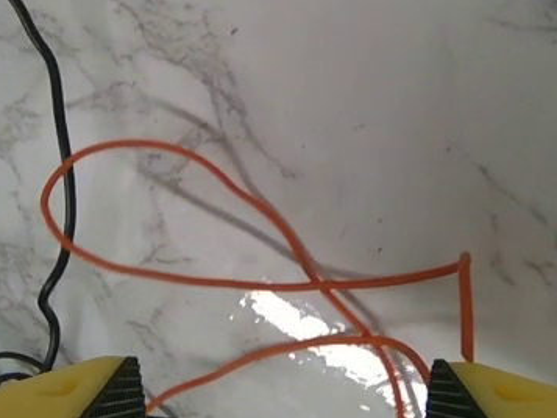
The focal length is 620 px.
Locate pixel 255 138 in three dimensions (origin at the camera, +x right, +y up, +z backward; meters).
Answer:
(-0.006, 0.017, -0.145)

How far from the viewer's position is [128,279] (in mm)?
171

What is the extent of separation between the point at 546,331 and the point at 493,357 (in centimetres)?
1.2

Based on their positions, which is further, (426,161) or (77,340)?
(77,340)

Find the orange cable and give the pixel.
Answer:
(253,283)

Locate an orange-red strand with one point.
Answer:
(237, 233)

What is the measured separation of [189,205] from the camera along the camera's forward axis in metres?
0.157

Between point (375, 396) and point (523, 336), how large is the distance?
0.035 metres

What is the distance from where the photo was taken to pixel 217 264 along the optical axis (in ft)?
0.507

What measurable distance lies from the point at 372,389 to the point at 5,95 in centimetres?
14.1

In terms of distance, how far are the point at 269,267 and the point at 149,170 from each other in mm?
43

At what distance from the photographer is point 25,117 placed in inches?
7.37

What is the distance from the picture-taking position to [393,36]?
125 millimetres

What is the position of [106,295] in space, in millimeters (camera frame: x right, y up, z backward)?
(-48, -24, -176)

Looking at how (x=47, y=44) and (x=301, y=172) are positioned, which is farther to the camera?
(x=47, y=44)

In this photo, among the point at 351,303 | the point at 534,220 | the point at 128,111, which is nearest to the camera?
the point at 534,220

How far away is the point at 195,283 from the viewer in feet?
0.520

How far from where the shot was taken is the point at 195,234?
0.157 m

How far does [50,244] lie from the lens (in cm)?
18.6
